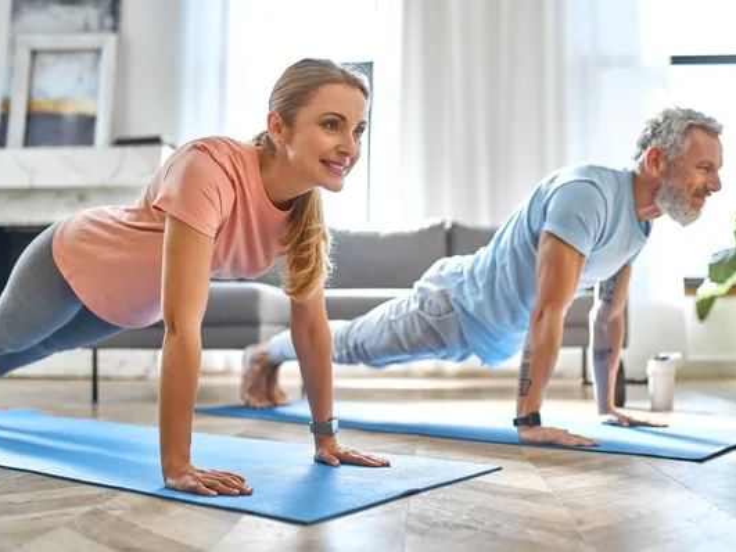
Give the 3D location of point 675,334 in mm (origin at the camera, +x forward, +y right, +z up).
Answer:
(4776, 1760, -337)

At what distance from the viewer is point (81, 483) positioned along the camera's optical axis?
1.46 metres

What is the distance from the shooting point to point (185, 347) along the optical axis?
1350mm

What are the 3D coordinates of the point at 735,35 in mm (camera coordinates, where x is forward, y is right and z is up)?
(5091, 2238, 1465)

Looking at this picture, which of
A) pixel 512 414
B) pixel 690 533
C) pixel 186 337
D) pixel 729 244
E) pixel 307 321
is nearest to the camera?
pixel 690 533

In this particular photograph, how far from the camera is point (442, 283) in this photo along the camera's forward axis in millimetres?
2438

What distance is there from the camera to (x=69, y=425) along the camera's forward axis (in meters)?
2.31

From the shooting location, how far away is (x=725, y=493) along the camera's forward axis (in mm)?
1391

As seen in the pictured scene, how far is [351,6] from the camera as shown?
5222mm

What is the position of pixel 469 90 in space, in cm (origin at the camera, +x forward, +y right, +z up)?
(508, 62, 113)

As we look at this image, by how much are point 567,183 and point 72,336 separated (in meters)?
1.28

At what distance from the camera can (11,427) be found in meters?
2.23

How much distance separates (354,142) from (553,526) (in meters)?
0.74

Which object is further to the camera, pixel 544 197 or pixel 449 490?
pixel 544 197

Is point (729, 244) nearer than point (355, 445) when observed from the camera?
No

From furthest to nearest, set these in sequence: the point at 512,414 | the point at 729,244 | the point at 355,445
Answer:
the point at 729,244
the point at 512,414
the point at 355,445

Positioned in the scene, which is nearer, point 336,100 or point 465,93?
point 336,100

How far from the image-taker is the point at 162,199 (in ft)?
4.59

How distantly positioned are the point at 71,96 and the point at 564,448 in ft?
14.1

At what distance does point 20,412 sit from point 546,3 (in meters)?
3.85

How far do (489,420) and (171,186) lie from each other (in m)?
1.36

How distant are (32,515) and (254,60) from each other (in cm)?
433

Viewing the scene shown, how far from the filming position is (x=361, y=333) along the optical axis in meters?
2.54
